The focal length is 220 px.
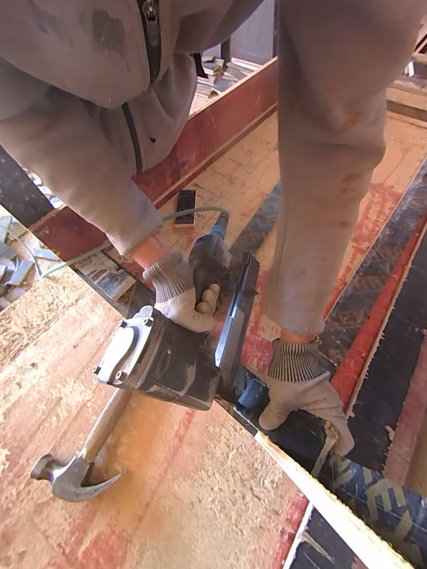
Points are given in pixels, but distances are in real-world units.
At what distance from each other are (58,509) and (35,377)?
8.42 inches

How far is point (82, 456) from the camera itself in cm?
35.2

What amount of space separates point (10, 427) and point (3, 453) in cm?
3.6

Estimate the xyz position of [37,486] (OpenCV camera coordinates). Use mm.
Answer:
(-276, 318, 351)

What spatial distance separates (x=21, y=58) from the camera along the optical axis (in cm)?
17.0

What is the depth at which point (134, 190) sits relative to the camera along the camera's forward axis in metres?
0.31

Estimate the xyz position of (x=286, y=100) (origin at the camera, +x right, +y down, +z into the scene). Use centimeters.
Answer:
(7.8, -19.5, 23.7)

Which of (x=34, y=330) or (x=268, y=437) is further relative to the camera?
(x=34, y=330)

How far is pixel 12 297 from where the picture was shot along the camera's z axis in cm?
121.1

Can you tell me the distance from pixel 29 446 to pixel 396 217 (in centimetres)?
90.5

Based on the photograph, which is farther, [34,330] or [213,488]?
[34,330]

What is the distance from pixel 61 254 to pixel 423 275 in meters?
0.78

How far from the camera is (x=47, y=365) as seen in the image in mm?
438

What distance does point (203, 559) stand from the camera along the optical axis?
12.43 inches

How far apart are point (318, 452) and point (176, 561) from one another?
271mm

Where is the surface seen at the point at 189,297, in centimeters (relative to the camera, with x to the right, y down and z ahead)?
(-3.1, 1.6, 29.3)

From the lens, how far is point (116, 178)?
293 millimetres

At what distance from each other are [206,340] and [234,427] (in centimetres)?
18.1

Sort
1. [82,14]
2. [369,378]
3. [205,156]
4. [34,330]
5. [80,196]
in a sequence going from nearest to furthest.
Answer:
1. [82,14]
2. [80,196]
3. [369,378]
4. [34,330]
5. [205,156]

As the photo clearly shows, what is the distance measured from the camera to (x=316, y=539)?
0.31 meters

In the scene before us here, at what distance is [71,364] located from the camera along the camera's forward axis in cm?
44.0

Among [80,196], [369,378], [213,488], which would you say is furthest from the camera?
[369,378]
